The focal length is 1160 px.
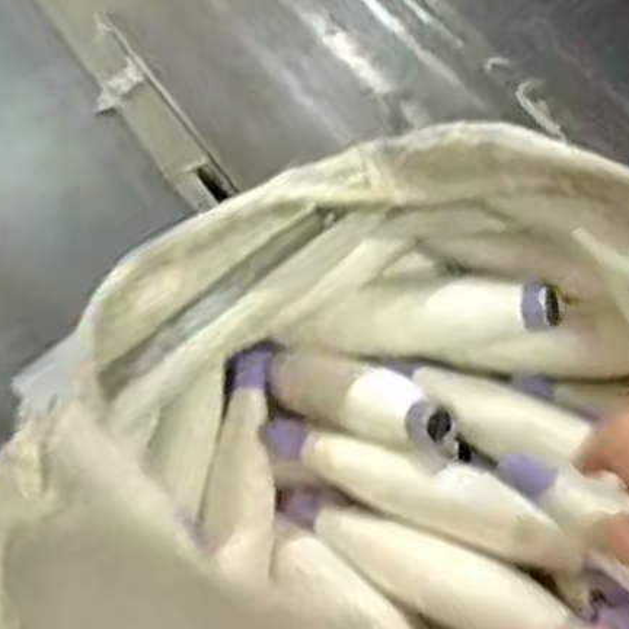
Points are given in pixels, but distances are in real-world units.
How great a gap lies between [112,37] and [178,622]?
207.5cm

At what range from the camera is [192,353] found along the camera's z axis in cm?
58.7

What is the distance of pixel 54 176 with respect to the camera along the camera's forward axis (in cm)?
195.9

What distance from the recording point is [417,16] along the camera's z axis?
2.193 m

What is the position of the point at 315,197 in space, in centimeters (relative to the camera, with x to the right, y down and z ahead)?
(0.1, -5.8, 58.9)

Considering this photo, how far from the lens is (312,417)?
26.16 inches

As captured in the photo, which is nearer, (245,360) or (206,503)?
(206,503)

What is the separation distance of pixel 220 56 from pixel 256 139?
9.61 inches

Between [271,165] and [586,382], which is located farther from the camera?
[271,165]

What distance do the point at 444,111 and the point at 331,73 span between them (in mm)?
255

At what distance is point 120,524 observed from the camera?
14.82 inches

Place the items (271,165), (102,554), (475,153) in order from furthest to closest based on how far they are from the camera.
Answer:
(271,165), (475,153), (102,554)

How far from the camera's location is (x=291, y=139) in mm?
2109

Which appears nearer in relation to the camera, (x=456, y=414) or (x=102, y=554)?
(x=102, y=554)

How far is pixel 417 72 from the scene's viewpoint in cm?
211.0

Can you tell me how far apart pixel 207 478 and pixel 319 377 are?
0.088 metres

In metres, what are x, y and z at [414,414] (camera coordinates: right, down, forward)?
(0.051, 0.051, 0.591)

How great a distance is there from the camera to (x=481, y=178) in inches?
22.76

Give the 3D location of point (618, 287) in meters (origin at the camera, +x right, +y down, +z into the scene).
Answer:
(0.148, -0.013, 0.558)

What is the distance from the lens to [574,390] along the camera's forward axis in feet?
2.077

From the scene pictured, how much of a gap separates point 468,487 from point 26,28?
2.175 meters

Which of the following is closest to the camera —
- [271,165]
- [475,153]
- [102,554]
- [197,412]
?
[102,554]

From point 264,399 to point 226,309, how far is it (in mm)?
77
